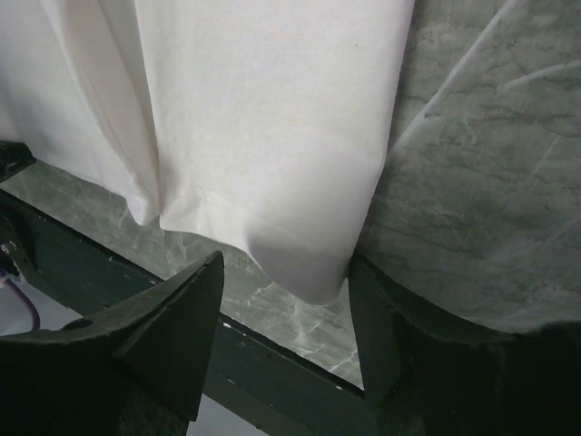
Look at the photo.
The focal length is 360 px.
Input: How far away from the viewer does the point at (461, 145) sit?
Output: approx. 10.6 centimetres
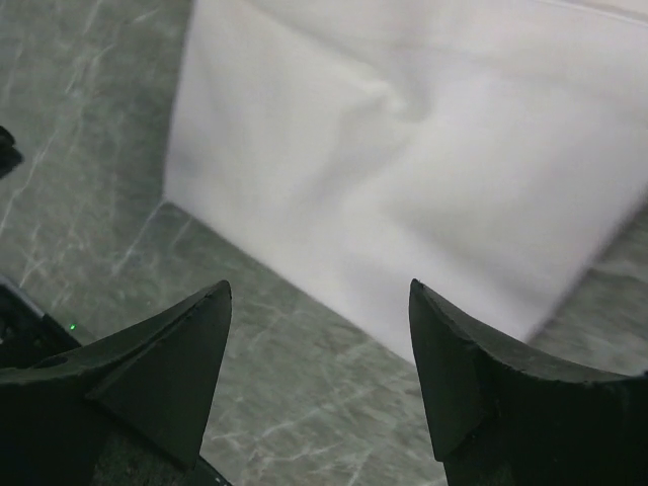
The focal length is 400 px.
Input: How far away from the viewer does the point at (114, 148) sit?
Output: approx. 32.7 centimetres
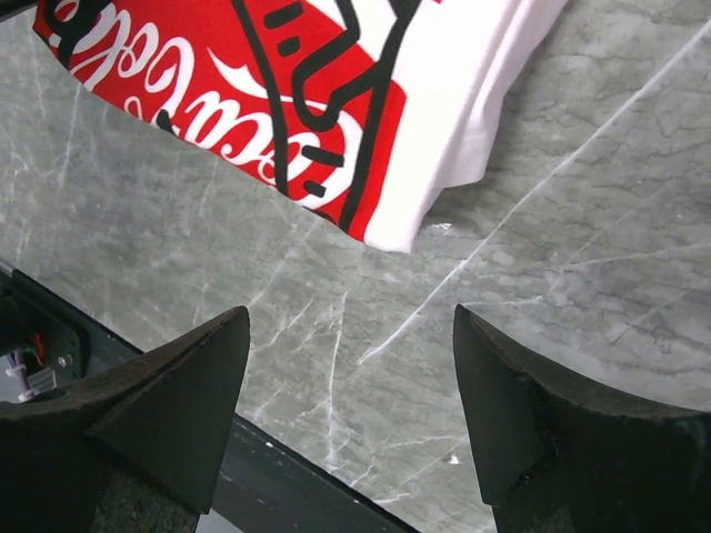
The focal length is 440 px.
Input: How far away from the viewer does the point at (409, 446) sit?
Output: approx. 27.9 centimetres
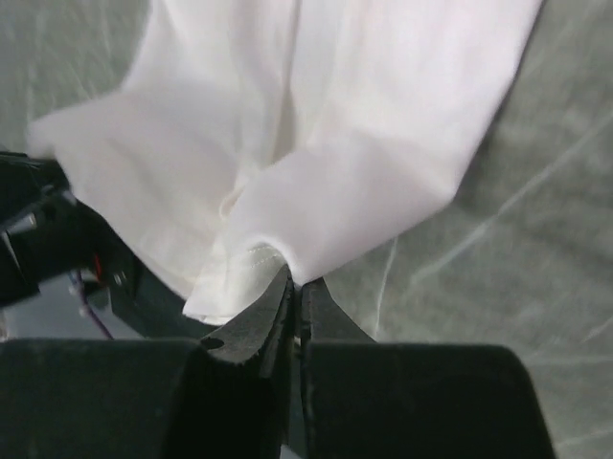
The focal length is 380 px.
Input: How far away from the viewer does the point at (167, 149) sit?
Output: approx. 22.8 centimetres
